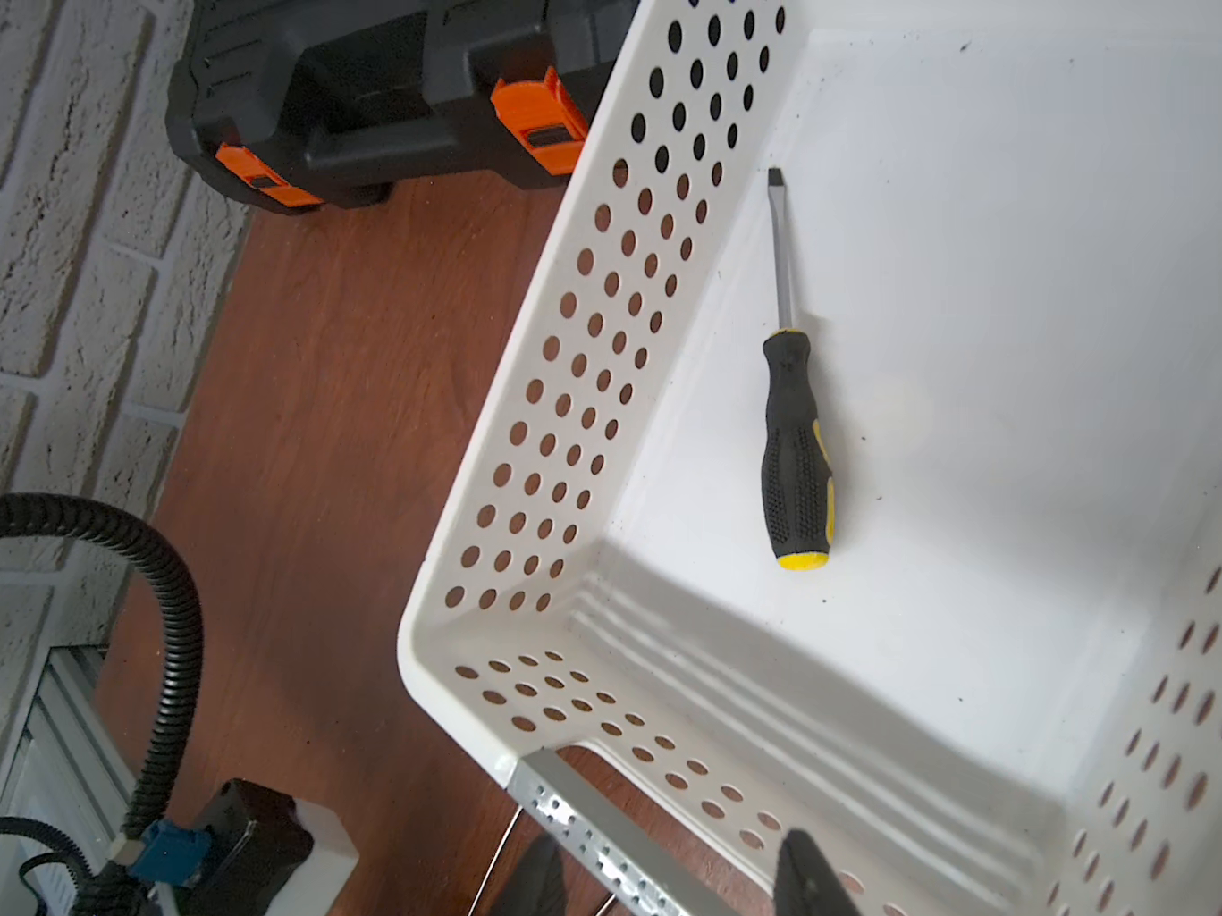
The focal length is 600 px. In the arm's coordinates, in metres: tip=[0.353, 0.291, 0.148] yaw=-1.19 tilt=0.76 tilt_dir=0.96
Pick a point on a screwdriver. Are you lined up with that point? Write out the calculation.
Screwdriver: pixel (795, 456)
Where the gripper would land if lowered straight down: (843, 730)
Gap right in the picture ≈ -0.009 m
Gap up in the picture ≈ 0.089 m
Picture right, in the arm's axes = (cos(yaw), sin(yaw)) = (cos(-1.19), sin(-1.19)) = (0.372, -0.928)
Picture up, in the arm's axes = (-sin(yaw), cos(yaw)) = (0.928, 0.372)
Move = gap right × picture right + gap up × picture up = -0.009 × (0.372, -0.928) + 0.089 × (0.928, 0.372) = (0.079, 0.041) m
New position = tip + move = (0.353, 0.291) + (0.079, 0.041) = (0.432, 0.332) m
Distance to move = √(0.079² + 0.041²) = 0.089 m
Lined up (within 0.02 m)? 0.089 ≥ 0.02, so no
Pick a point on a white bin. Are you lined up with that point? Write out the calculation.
White bin: pixel (1176, 239)
Where the gripper would land if lowered straight down: (843, 730)
Gap right in the picture ≈ 0.106 m
Gap up in the picture ≈ 0.142 m
Picture right, in the arm's axes = (cos(yaw), sin(yaw)) = (cos(-1.19), sin(-1.19)) = (0.372, -0.928)
Picture up, in the arm's axes = (-sin(yaw), cos(yaw)) = (0.928, 0.372)
Move = gap right × picture right + gap up × picture up = 0.106 × (0.372, -0.928) + 0.142 × (0.928, 0.372) = (0.171, -0.046) m
New position = tip + move = (0.353, 0.291) + (0.171, -0.046) = (0.524, 0.245) m
Distance to move = √(0.171² + (-0.046)²) = 0.177 m
Lined up (within 0.02 m)? 0.177 ≥ 0.02, so no
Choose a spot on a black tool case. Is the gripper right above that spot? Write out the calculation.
Black tool case: pixel (341, 95)
Where the gripper would land if lowered straight down: (843, 730)
Gap right in the picture ≈ -0.252 m
Gap up in the picture ≈ 0.309 m
Picture right, in the arm's axes = (cos(yaw), sin(yaw)) = (cos(-1.19), sin(-1.19)) = (0.372, -0.928)
Picture up, in the arm's axes = (-sin(yaw), cos(yaw)) = (0.928, 0.372)
Move = gap right × picture right + gap up × picture up = -0.252 × (0.372, -0.928) + 0.309 × (0.928, 0.372) = (0.193, 0.349) m
New position = tip + move = (0.353, 0.291) + (0.193, 0.349) = (0.546, 0.640) m
Distance to move = √(0.193² + 0.349²) = 0.399 m
Lined up (within 0.02 m)? 0.399 ≥ 0.02, so no
